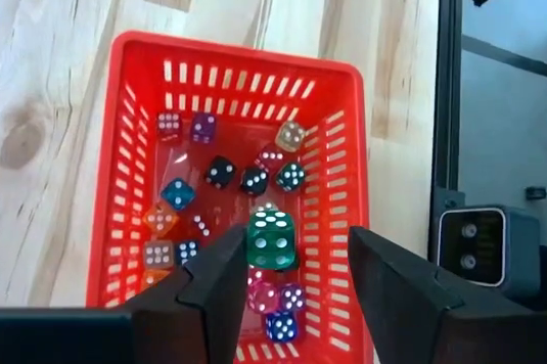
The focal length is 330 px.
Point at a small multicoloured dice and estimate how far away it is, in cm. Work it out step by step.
Position in the image: (280, 320)
Edge pixels: (266, 327), (298, 327)
Size in the image = 298 - 266 = 32 px
Real size ≈ 1.7 cm
Depth = focal length × real size / size in the image = 330 × 1.7 / 32 = 17.5 cm
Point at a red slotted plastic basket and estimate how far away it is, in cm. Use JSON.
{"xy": [182, 76], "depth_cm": 16.3}
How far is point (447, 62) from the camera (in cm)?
25.5
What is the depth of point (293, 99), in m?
0.18
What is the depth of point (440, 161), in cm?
23.8
